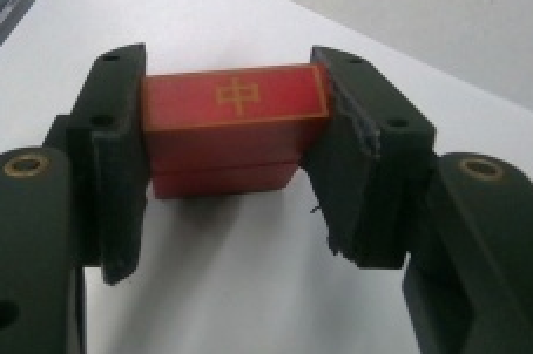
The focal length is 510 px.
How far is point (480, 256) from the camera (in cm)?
6.2
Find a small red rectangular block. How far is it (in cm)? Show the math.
Location: (235, 125)
Edge pixels: (146, 138), (324, 123)
Size in pixels = sqrt((324 - 146)**2 + (138 - 123)**2) = 179 px
Real size ~ 3.3 cm
Depth = focal length * real size / size in pixels = 510 * 3.3 / 179 = 9.4 cm
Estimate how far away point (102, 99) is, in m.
0.086
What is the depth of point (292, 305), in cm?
11.8
